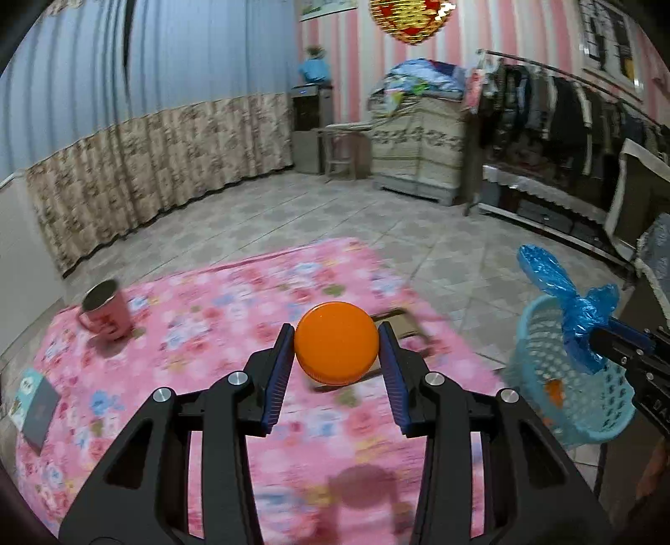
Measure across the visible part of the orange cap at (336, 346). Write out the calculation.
Real size ≈ 3.8 cm
Endpoints: (336, 301), (336, 386)
Size in pixels = 386 − 301 = 85 px
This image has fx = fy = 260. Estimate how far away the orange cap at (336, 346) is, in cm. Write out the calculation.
Depth = focal length × real size / size in pixels = 260 × 3.8 / 85 = 11.6 cm
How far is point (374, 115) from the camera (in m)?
1.864
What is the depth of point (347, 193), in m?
2.138
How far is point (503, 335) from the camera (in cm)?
83.2
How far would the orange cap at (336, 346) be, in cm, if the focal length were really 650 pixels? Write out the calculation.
Depth = focal length × real size / size in pixels = 650 × 3.8 / 85 = 29.1 cm
